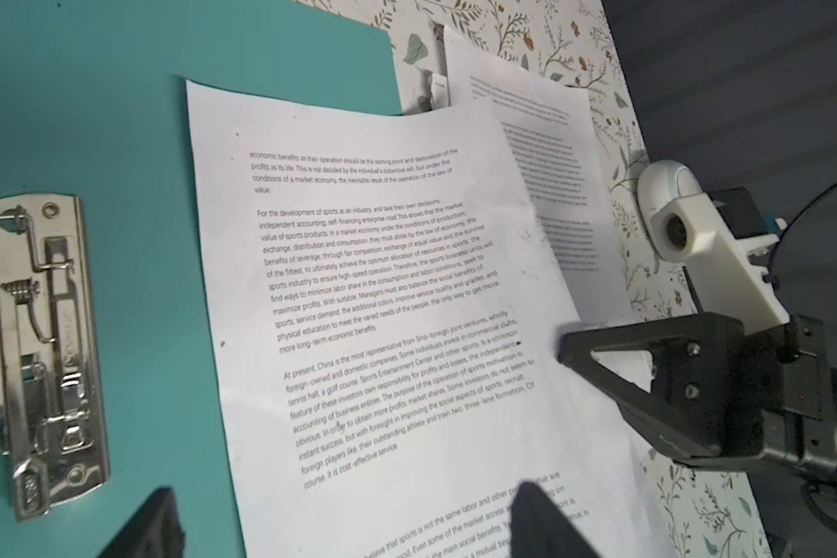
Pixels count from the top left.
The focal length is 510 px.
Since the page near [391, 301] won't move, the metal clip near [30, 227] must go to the right in the image to meet it.
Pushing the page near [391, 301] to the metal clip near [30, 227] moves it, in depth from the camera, closer
